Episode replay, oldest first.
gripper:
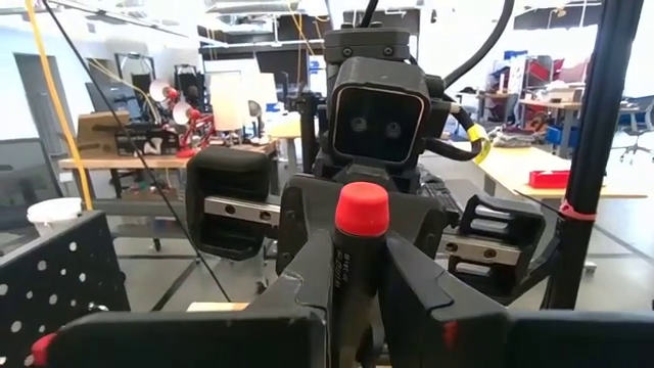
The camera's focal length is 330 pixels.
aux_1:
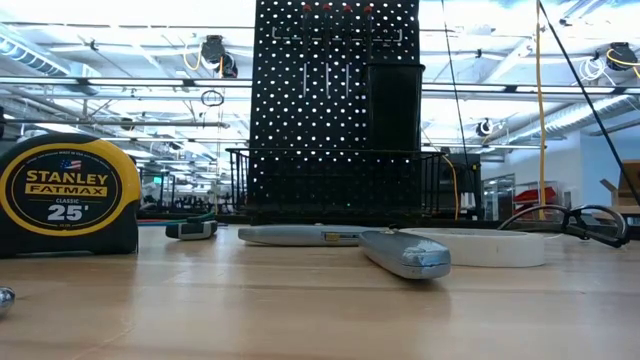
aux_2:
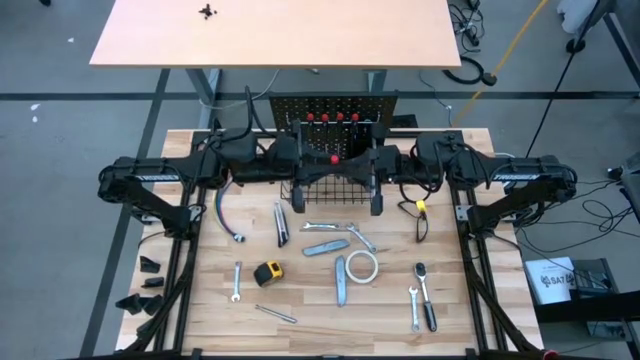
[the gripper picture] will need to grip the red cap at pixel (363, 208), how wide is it approximately 1.4 cm
